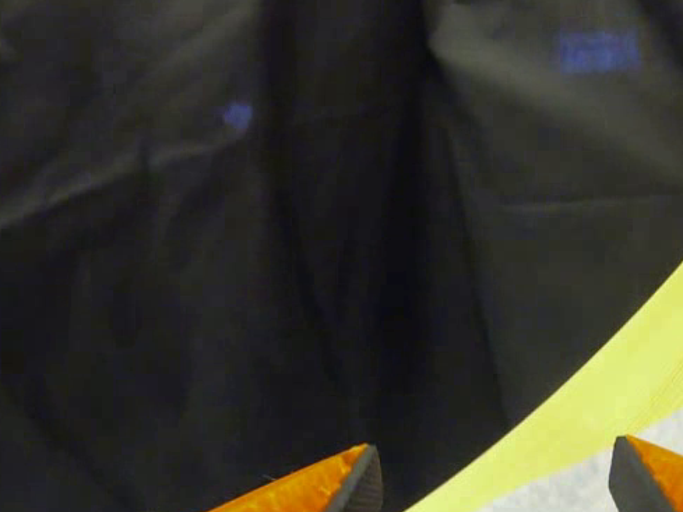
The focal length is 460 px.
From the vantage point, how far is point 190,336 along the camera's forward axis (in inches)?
18.38

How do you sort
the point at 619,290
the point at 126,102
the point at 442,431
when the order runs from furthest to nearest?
the point at 442,431 > the point at 619,290 > the point at 126,102

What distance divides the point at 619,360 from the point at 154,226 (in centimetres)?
43.8

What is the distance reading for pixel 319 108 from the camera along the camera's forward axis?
500mm

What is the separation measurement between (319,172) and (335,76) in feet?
0.441

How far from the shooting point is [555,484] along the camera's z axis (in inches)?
7.72

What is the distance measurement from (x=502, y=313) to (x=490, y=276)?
0.287 ft

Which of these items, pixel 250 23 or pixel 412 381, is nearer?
pixel 250 23

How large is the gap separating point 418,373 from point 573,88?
0.563m

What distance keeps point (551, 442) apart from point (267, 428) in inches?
15.45

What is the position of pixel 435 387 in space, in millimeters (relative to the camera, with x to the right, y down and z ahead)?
(153, 261, 738)

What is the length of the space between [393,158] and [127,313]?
396 mm

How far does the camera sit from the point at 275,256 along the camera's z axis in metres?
0.498

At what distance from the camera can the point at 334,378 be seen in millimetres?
589

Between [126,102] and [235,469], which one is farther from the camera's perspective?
[235,469]

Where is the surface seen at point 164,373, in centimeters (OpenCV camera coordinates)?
(-20.8, 14.1, 46.3)

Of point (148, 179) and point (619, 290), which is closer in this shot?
point (148, 179)

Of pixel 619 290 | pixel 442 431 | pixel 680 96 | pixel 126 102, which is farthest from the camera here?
pixel 442 431

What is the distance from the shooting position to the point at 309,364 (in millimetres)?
555

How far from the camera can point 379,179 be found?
1.899ft

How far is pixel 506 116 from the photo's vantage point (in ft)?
1.966

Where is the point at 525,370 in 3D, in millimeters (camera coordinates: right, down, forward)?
(352, 261, 799)

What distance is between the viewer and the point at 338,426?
0.606 m
